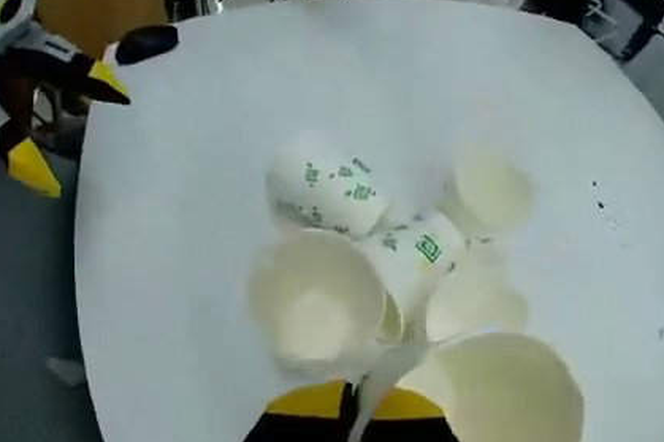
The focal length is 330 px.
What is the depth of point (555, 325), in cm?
26.9
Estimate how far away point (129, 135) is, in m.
0.30
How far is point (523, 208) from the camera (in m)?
0.22
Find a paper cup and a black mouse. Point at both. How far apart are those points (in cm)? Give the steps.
Paper cup: at (320, 186), depth ≈ 23.2 cm
Black mouse: at (151, 41), depth ≈ 35.2 cm
Offset across the image ≈ 34.1 cm
Depth offset = 35.2 − 23.2 = 12.0 cm
Total distance = √(offset across the image² + depth offset²) = √(34.1² + 12.0²) = 36.1 cm
